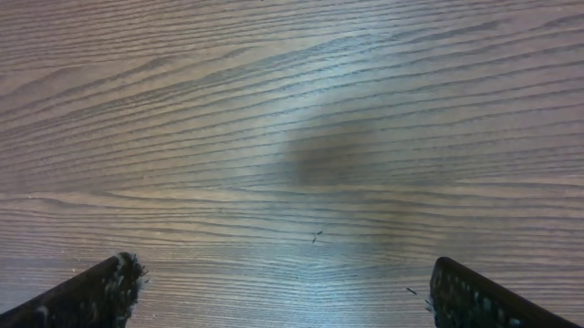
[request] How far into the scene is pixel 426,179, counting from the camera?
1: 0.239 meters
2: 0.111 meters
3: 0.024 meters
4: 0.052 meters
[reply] 1
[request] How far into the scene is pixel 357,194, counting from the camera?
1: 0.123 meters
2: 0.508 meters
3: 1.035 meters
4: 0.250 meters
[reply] 4
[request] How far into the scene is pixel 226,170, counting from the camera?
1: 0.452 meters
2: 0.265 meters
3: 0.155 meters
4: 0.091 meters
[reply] 2
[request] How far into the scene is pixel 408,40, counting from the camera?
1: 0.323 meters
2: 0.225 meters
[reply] 2
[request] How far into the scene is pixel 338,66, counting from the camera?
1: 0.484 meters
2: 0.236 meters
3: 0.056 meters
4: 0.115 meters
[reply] 2
